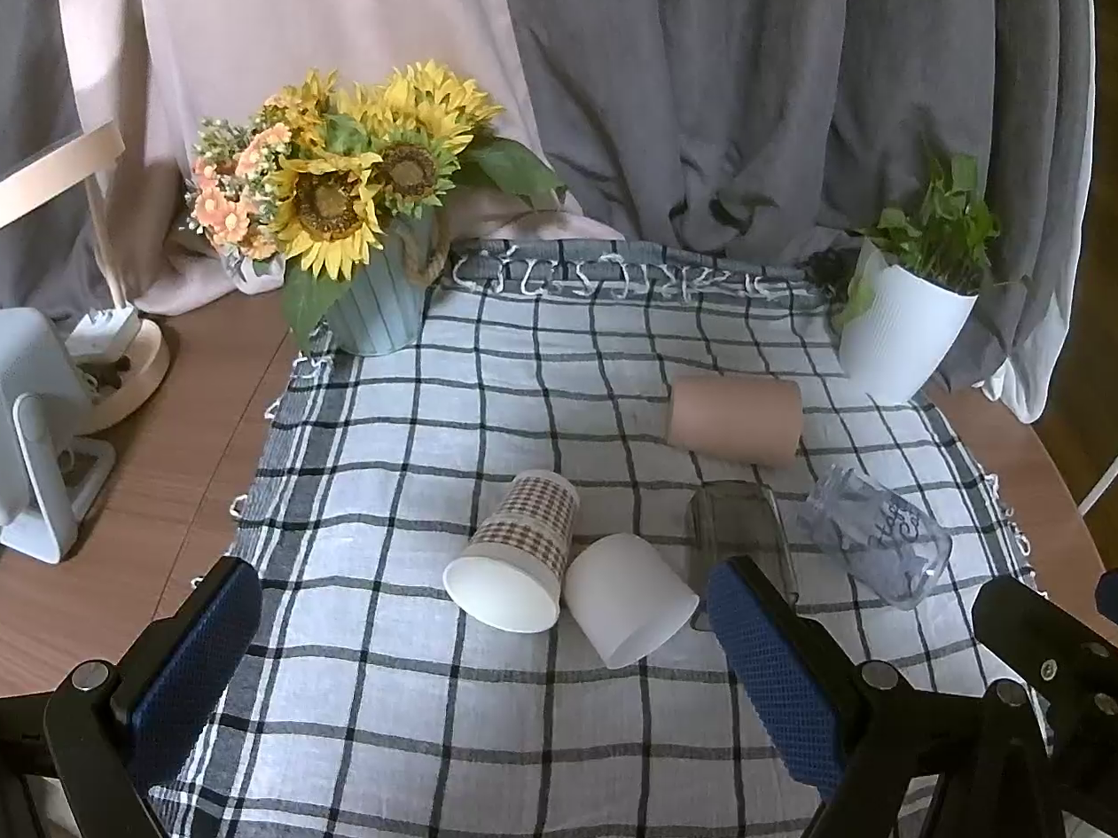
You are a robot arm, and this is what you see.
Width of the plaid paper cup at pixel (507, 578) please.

Roughly 5.8 cm

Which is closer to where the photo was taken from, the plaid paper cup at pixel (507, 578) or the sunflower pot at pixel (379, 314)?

The plaid paper cup

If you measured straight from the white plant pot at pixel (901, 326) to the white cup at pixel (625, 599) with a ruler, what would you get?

Roughly 39.8 cm

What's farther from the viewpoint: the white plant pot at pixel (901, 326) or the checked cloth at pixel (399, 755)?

The white plant pot

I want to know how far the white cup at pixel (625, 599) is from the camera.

Roughly 28.7 cm

